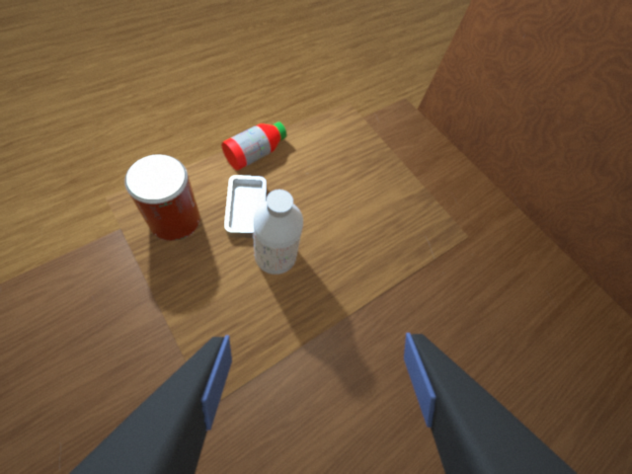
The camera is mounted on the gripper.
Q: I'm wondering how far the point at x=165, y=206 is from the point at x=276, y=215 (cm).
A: 14.8
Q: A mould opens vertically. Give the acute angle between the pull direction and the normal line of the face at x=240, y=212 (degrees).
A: 0
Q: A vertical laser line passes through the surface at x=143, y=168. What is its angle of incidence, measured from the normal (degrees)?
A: 0
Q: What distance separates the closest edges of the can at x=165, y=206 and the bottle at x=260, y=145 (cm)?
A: 9.0
